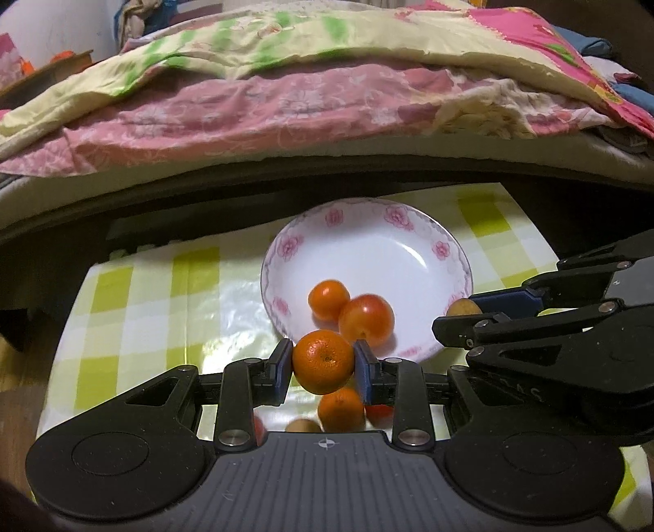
the small brown fruit located at (464, 307) depth ... 172 millimeters
greater camera distance (the orange located at (323, 360), the red tomato located at (367, 319)) ... The red tomato
pixel (263, 109) range from camera ... 263 millimeters
camera depth of pixel (492, 140) ... 293 millimeters
camera range to pixel (403, 255) ... 303 millimeters
depth reading for pixel (294, 160) ... 314 millimeters
pixel (332, 109) distance from lens ... 262 millimeters
